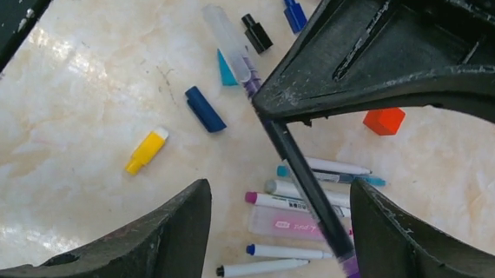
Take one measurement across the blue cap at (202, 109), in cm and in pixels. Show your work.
Actual size ≈ 4.0 cm
Edges: (188, 90), (218, 130)
Apparent size = sqrt((218 - 188)^2 + (130 - 90)^2) = 50 px
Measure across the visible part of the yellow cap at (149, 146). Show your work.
Actual size ≈ 4.2 cm
Edges: (128, 172), (164, 129)
Apparent size = sqrt((164 - 128)^2 + (172 - 129)^2) = 56 px
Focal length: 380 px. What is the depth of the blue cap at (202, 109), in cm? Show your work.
Depth = focal length * actual size / apparent size = 380 * 4.0 / 50 = 30.4 cm
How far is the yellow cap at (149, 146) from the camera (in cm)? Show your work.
Depth = focal length * actual size / apparent size = 380 * 4.2 / 56 = 28.5 cm
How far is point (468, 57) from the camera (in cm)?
14.6
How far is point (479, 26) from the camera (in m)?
0.143
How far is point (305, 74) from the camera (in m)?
0.161
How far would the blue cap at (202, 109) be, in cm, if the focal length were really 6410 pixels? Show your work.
Depth = focal length * actual size / apparent size = 6410 * 4.0 / 50 = 512.8 cm
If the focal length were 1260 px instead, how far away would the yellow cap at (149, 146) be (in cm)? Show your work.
Depth = focal length * actual size / apparent size = 1260 * 4.2 / 56 = 94.5 cm
